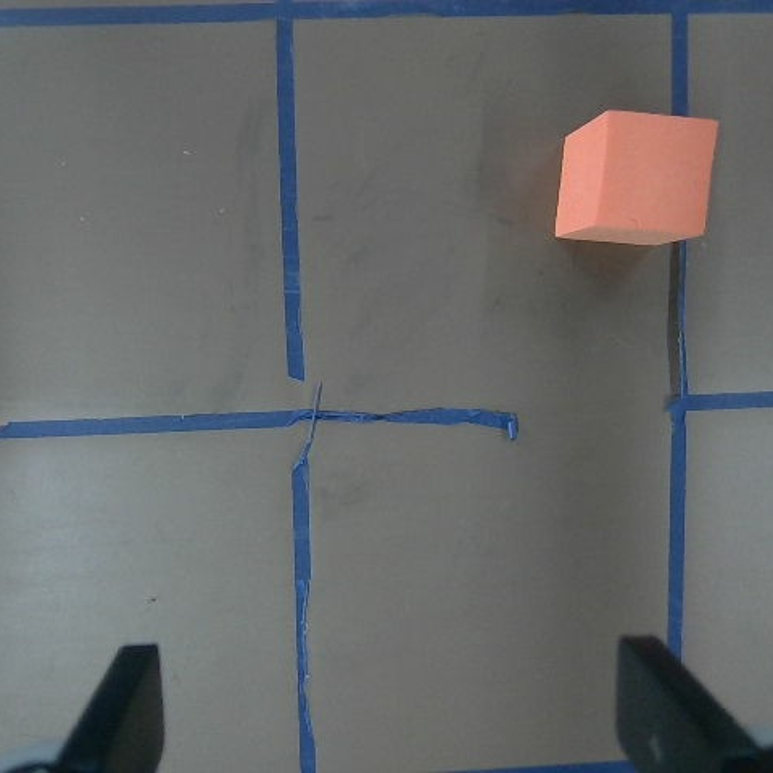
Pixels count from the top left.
the orange block at <635, 168> offset from gripper (L/R)	144 mm right
the orange block at <635, 168> depth estimate	384 mm
Vertical direction from the tool axis to the orange block at <635, 168> in wrist view	up
